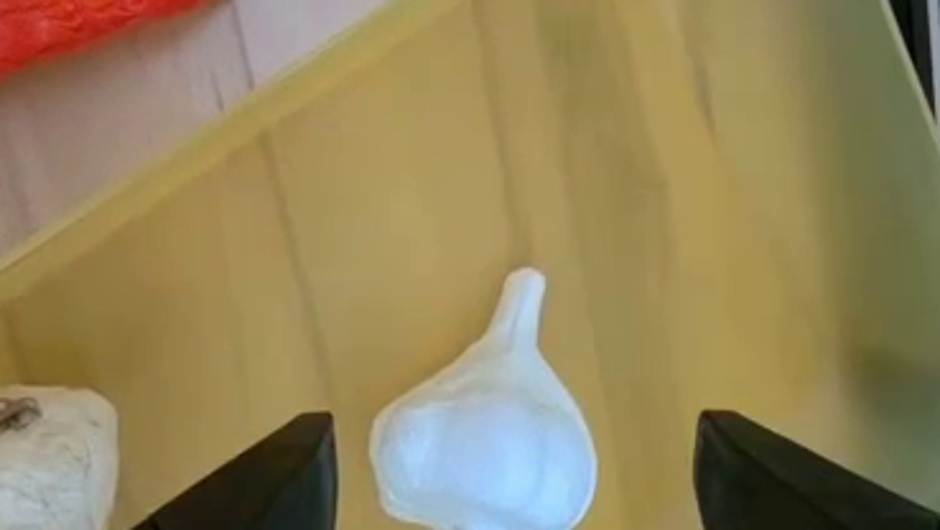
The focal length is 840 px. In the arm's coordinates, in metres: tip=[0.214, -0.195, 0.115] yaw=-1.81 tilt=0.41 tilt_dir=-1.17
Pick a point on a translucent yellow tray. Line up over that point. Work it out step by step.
Translucent yellow tray: pixel (734, 179)
Going straight down, the gripper lands at: (324, 325)
Gap right in the image ≈ 0.126 m
Gap up in the image ≈ 0.041 m
Image right, in the arm's axes = (cos(yaw), sin(yaw)) = (cos(-1.81), sin(-1.81)) = (-0.237, -0.972)
Image up, in the arm's axes = (-sin(yaw), cos(yaw)) = (0.972, -0.237)
Move = gap right × image right + gap up × image up = 0.126 × (-0.237, -0.972) + 0.041 × (0.972, -0.237) = (0.010, -0.132) m
New position = tip + move = (0.214, -0.195) + (0.010, -0.132) = (0.224, -0.327) m
Length of the move = √(0.010² + (-0.132)²) = 0.132 m
Already lined up (within 0.02 m)? 0.132 ≥ 0.02, so no
